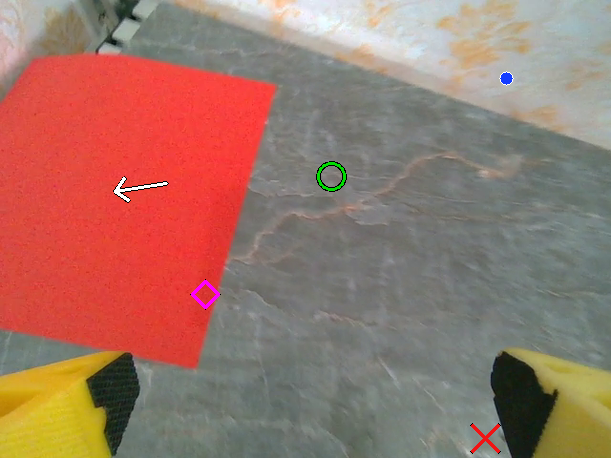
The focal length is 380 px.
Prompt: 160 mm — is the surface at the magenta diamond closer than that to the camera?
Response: No

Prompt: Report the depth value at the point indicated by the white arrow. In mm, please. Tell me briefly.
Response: Roughly 220 mm.

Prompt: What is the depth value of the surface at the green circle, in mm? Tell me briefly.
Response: Approximately 234 mm.

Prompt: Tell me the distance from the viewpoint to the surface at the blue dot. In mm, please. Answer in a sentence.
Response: The depth is 257 mm.

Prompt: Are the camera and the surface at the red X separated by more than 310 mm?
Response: No

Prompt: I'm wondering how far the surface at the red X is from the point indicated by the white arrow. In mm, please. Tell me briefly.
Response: About 239 mm.

